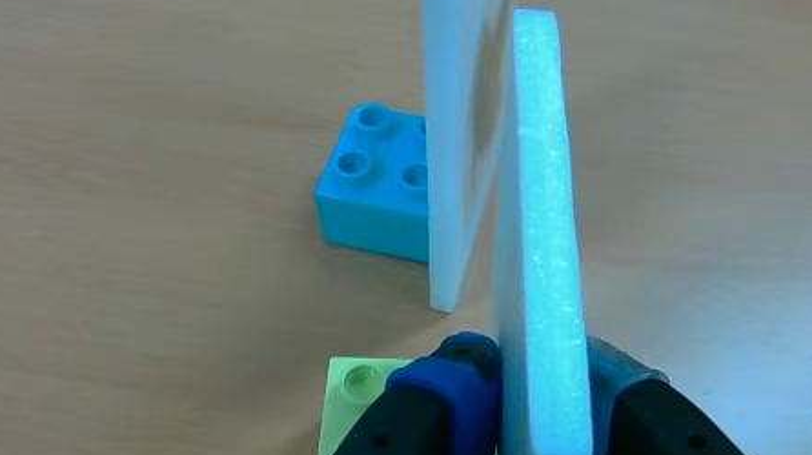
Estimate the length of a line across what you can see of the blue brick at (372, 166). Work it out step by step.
Physical size ≈ 3.6 cm
Edge pixels: (372, 104), (372, 252)
Apparent size = 252 - 104 = 148 px
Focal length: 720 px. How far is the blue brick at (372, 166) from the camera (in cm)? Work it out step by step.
Distance from the camera = focal length · physical size / apparent size = 720 · 3.6 / 148 = 17.5 cm
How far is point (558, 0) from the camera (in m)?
0.231
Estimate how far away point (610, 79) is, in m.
0.215
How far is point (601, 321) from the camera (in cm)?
17.3
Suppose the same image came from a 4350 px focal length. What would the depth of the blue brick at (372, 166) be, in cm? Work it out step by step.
Distance from the camera = focal length · physical size / apparent size = 4350 · 3.6 / 148 = 105.8 cm
